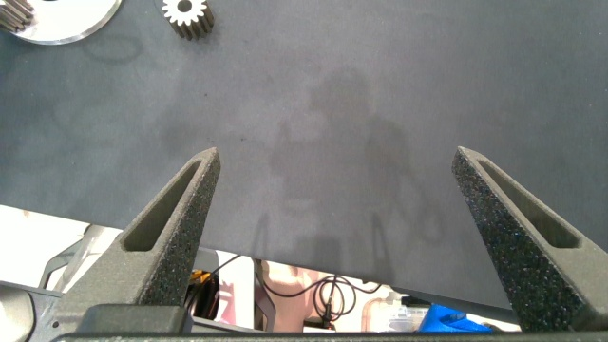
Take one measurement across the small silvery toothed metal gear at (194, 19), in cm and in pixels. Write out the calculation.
Actual size: about 4.2 cm
Edge pixels: (167, 19), (213, 19)
Size in the image = 213 - 167 = 46 px
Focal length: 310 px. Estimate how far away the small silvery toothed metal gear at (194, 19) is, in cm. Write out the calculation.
Depth = focal length * actual size / size in the image = 310 * 4.2 / 46 = 28.3 cm
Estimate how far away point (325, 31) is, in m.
0.316
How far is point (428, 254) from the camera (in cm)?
27.9
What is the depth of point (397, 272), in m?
0.276
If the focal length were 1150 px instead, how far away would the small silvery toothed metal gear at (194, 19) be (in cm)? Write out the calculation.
Depth = focal length * actual size / size in the image = 1150 * 4.2 / 46 = 105.0 cm
